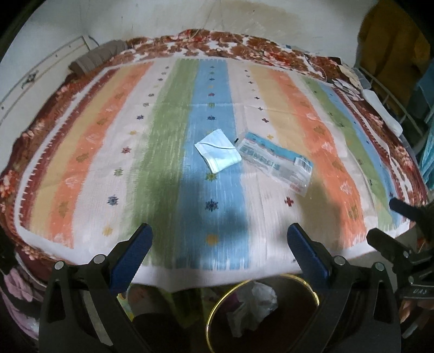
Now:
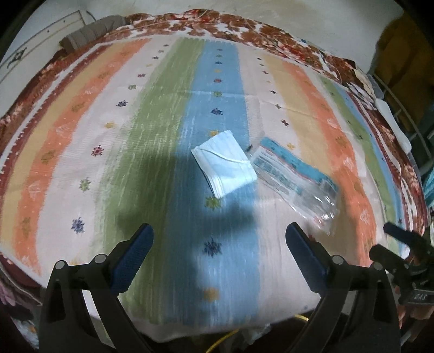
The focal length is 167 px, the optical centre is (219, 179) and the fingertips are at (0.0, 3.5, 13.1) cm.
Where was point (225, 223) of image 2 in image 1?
[220, 189]
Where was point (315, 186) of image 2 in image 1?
[291, 163]
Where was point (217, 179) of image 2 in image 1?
[213, 161]
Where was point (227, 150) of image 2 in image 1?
[219, 142]
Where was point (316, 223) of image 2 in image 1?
[293, 189]
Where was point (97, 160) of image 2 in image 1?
[127, 156]
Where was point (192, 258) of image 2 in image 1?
[197, 213]
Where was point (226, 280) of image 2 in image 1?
[222, 228]
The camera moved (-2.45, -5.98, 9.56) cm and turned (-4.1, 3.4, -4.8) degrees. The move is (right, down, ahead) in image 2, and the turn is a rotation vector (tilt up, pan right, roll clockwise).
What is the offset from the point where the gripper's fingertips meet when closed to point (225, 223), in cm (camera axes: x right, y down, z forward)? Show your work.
Match in image 1: (220, 189)
Lens distortion: small
With the camera's turn undone = (220, 189) rotated by (4.1, -3.4, 4.8) degrees = (210, 177)
Parallax in y = 177 - 223 = -46 px
Pixels from centre = 177 - 179 = -2 px
Depth = (focal length · move down - pixels from centre · move ahead) / parallax = (167 · (-5.98) - (-2) · 9.56) / (-46) = (-998.66 - (-19.12)) / (-46) = -979.54 / (-46) = 21.3 cm
Right of the camera = (x - centre x) · depth / focal length = (225 - 219) · 21.3 / 167 = 0.8 cm
Down from the camera = (y - centre y) · depth / focal length = (223 - 179) · 21.3 / 167 = 5.6 cm
From the fingertips = (right, down, depth) - fingertips = (0.8, 5.6, 21.3) - (0.0, 3.5, 13.1) = (0.8, 2.1, 8.2) cm
Between the fingers? no
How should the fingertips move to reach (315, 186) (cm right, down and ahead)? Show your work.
Match in image 1: (291, 163)
Lens distortion: too large to triangulate
Depth ≈ 25.0 cm
Right of the camera ≈ 16.4 cm
Down from the camera ≈ 1.2 cm
From the fingertips = (right, down, depth) - fingertips = (16.4, 1.2, 25.0) - (0.0, 3.5, 13.1) = (16.4, -2.3, 11.9) cm
Between the fingers? no
